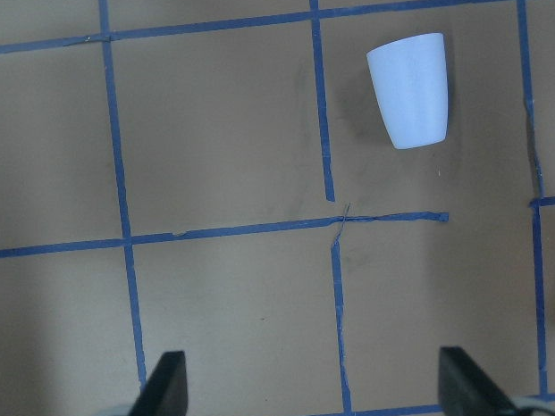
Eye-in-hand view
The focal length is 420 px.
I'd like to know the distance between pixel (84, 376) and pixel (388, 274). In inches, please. About 15.2 in
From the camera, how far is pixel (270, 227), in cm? About 48.8 cm
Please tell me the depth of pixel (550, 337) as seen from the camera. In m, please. About 0.493 m
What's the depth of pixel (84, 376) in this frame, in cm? About 50.2 cm
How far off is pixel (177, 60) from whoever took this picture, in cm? About 47.7 cm
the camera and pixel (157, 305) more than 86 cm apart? No
